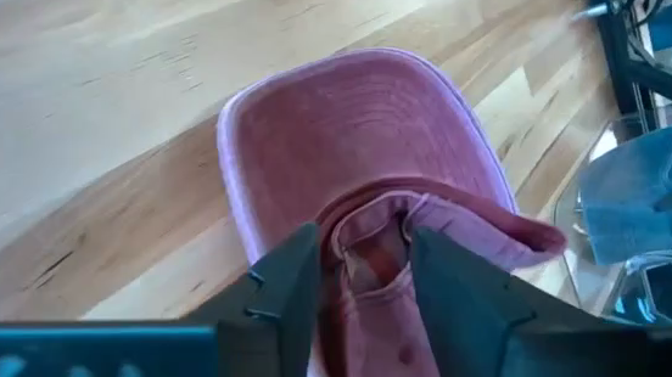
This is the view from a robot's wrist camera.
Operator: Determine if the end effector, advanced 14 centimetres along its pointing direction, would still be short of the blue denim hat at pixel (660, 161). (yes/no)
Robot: yes
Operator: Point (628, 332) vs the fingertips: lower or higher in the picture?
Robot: lower
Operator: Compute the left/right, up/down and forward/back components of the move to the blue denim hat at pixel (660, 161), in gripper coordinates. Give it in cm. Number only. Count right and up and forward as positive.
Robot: 31.1, -6.4, 27.6
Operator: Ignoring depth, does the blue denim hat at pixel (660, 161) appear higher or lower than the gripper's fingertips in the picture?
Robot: higher
